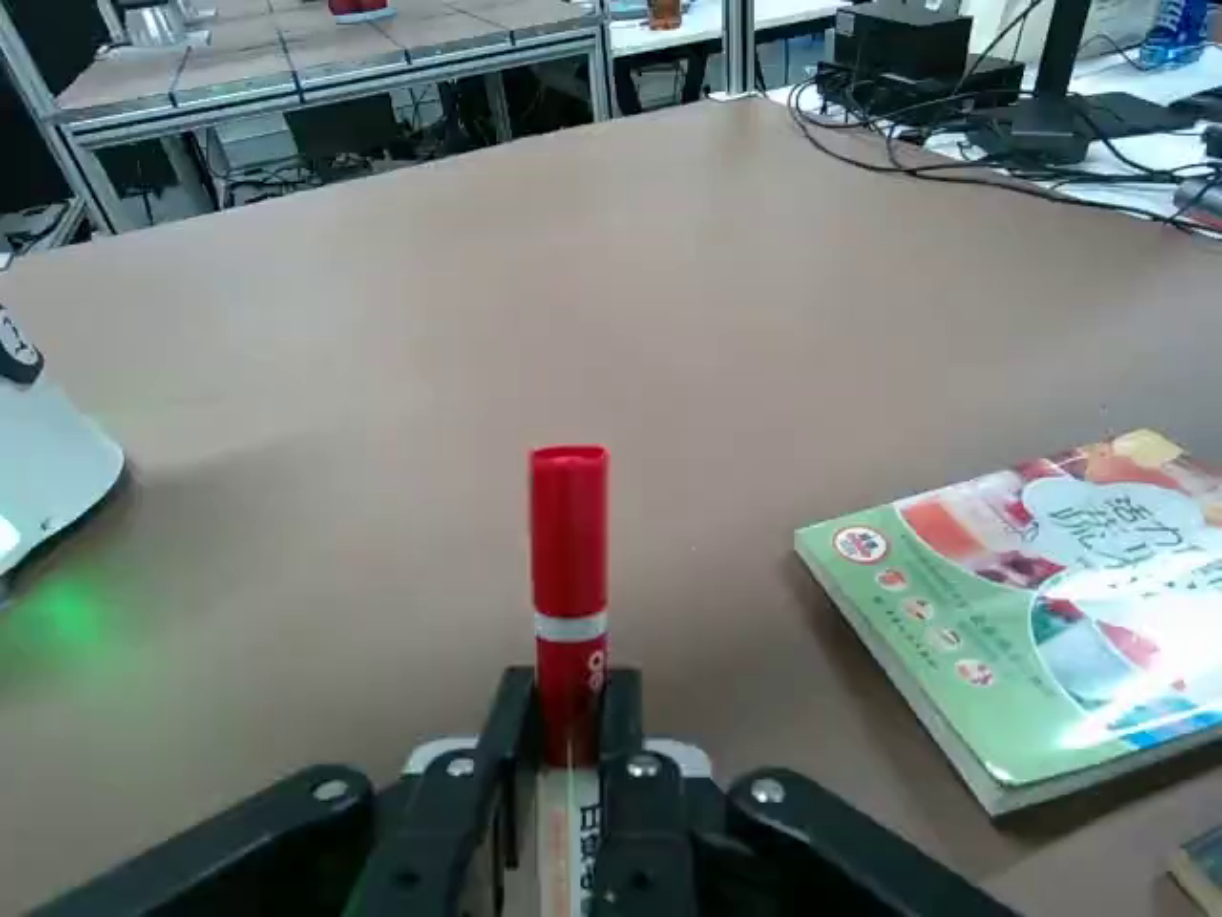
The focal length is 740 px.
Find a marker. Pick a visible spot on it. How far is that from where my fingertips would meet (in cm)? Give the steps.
Where the fingertips would meet: pixel (575, 709), depth ≈ 15.6 cm
Marker: pixel (566, 472), depth ≈ 13.3 cm
Ahead = object depth − fingertip depth = 13.3 − 15.6 = -2.3 cm
Right of the fingertips ≈ 0.0 cm
Down from the fingertips ≈ -5.0 cm
Distance = √(ahead² + right² + down²) = √((-2.3)² + 0.0² + (-5.0)²) = 5.5 cm
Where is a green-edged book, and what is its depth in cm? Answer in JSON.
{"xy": [1033, 600], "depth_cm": 35.7}
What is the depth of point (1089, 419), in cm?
48.3
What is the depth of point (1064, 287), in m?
0.62
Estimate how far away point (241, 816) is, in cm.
9.8
